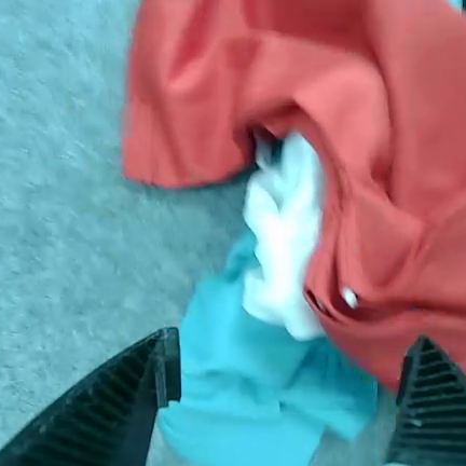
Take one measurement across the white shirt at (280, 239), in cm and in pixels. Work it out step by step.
Physical span ≈ 8.7 cm
Endpoints: (279, 156), (283, 327)
Span in the image = √((283 − 279)² + (327 − 156)²) = 171 px
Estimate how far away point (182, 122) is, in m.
0.265
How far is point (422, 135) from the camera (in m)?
0.213
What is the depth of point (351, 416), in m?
0.261
